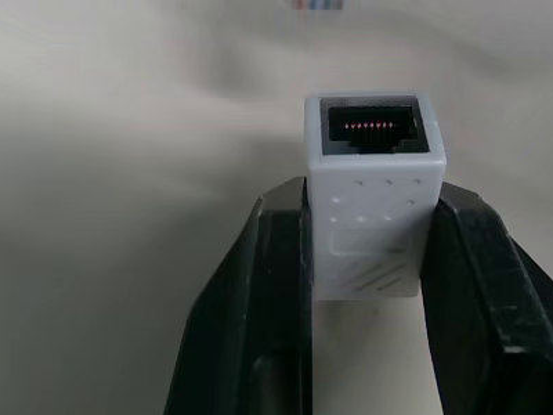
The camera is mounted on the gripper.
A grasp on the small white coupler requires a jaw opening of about 2 cm.
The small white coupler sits 8 cm from the camera.
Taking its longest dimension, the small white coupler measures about 4 cm.
